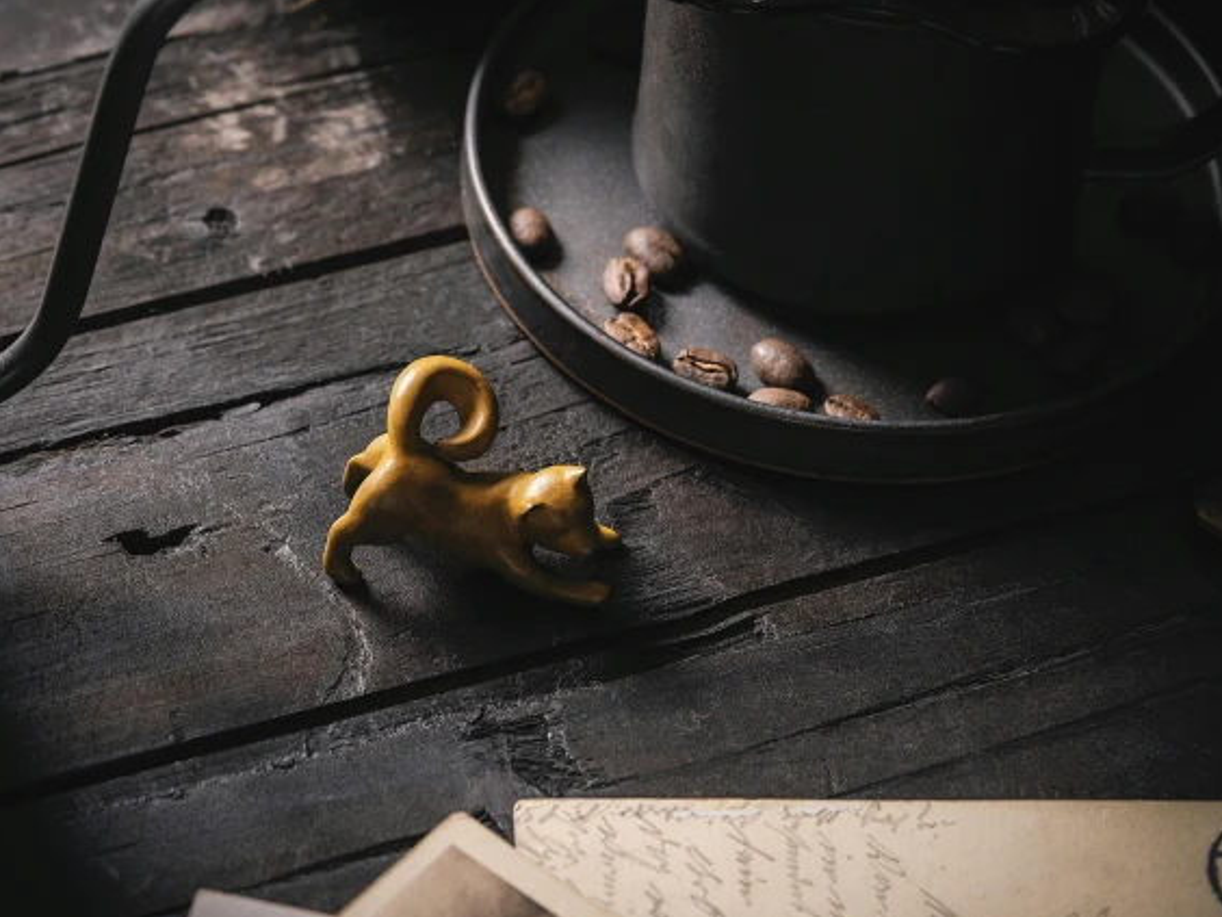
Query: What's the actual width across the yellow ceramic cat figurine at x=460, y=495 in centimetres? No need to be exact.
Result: Approximately 5 cm
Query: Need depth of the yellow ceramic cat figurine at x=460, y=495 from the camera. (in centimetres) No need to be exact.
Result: Approximately 44 cm
